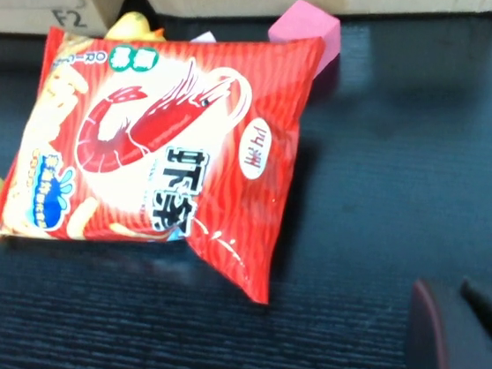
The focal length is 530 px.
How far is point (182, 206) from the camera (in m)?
0.294
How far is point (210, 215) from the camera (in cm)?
29.3
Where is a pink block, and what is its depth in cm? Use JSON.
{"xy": [303, 20], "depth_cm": 38.2}
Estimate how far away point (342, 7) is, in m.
0.412
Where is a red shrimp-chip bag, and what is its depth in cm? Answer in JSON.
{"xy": [156, 141], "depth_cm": 31.1}
